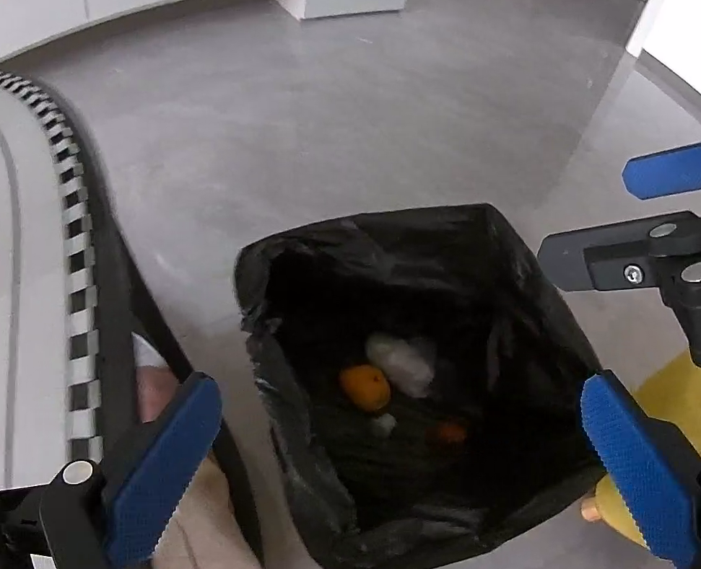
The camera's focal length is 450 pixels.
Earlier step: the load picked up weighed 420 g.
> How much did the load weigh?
420 g
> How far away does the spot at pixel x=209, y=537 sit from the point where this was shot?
0.297m
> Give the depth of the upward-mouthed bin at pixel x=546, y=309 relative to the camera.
0.478m
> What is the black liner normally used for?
It holds trash and keeps the bin clean.
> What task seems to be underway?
throwing away trash
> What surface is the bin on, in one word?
floor
